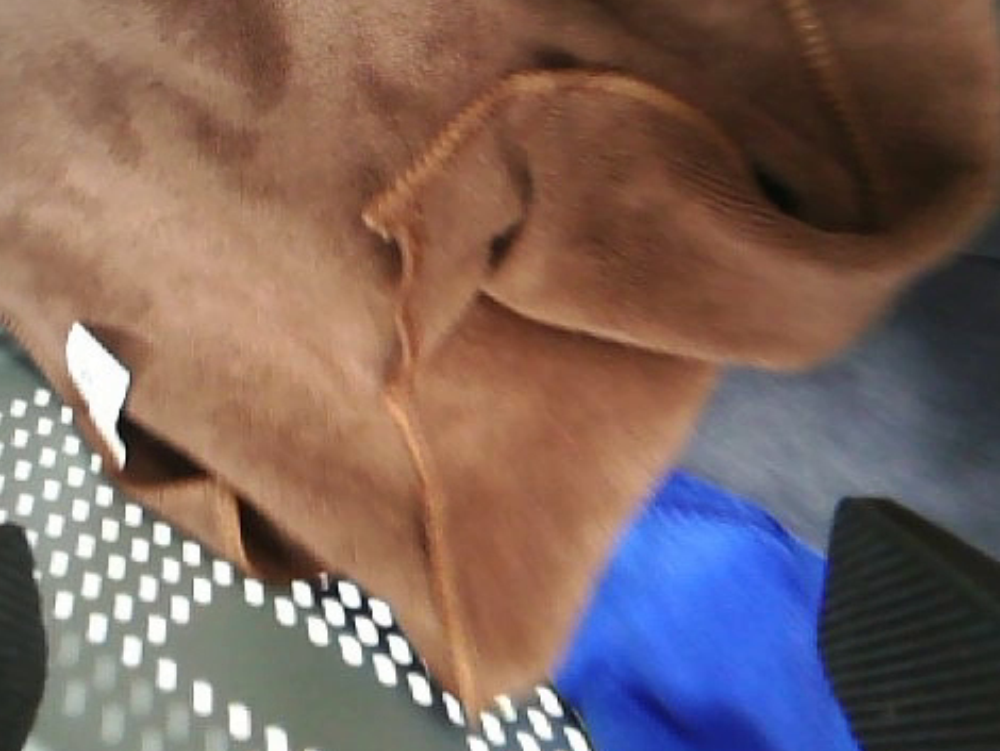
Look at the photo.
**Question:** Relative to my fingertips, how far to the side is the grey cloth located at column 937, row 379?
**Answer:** 11.0 cm to the right.

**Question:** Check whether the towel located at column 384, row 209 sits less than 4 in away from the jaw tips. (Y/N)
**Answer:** Y.

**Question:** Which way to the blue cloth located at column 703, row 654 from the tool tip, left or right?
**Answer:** Right.

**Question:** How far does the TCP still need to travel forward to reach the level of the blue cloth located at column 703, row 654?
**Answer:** Approx. 10.4 cm.

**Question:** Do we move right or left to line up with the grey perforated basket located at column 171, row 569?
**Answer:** Left.

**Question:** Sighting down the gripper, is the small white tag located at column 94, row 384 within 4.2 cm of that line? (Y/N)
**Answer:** N.

